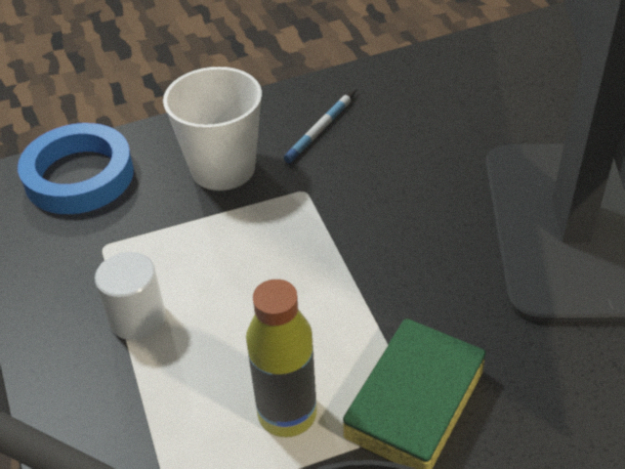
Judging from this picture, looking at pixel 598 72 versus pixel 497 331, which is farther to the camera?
pixel 497 331

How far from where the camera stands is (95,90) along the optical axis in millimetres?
2313

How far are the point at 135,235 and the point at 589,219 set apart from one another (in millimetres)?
409

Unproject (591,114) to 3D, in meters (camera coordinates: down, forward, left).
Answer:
(-0.093, 0.683, -0.216)

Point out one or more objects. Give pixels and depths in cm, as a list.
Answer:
- pen [318,128]: 90.7 cm

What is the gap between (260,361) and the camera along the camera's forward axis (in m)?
0.602

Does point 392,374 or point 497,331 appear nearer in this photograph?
point 392,374

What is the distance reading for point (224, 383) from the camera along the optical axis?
0.702 metres

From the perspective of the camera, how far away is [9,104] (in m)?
2.285

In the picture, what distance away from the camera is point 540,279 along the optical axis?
2.468 ft

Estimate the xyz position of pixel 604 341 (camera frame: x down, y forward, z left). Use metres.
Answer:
(0.087, 0.717, -0.238)

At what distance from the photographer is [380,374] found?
0.669 m

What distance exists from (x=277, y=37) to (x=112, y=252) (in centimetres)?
174.2

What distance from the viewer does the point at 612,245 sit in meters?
0.776

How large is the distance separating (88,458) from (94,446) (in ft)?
0.456

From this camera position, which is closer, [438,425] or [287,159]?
[438,425]

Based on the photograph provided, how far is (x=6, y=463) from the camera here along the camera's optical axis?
1555 mm

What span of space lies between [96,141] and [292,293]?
398 millimetres
